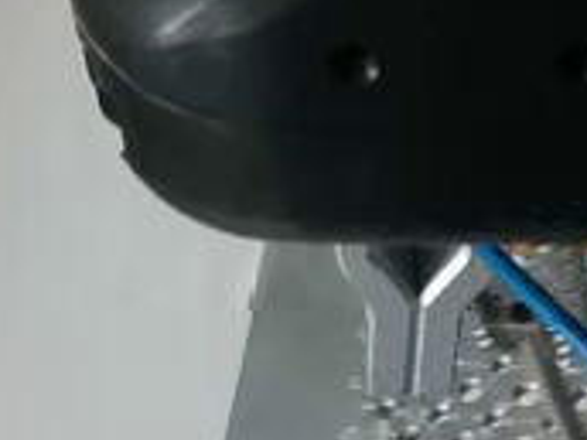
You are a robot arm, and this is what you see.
Operator: In terms of depth, which comes first from the camera: the spot at <90, 168> or the spot at <472, 373>?
Robot: the spot at <472, 373>
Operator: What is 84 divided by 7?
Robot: It is 12.
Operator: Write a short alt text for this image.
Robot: Close-up of metal gripper jaws beneath a dark housing, above a bumpy metallic surface.
Operator: closer one? the spot at <25, 288> / the point at <564, 407>
Robot: the point at <564, 407>
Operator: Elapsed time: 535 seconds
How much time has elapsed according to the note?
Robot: The elapsed time is 535 seconds.
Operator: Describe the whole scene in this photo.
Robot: A large, dark, rounded housing fills the top of the view, with a pair of silvery metal jaws showing below it. A plain pale area lies to the left, next to a grey strip. At the lower right, a thin blue object slants across a cluttered metallic surface covered in small bumps or holes.
Operator: Measure the spot at <90, 168> to the point at <564, 407>, straight line. A rough figure will do.
Robot: 0.25 m
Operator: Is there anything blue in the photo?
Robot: Yes, something thin and blue.
Operator: Say the depth of the spot at <295, 325>. A rough figure will do.
Robot: 0.40 m
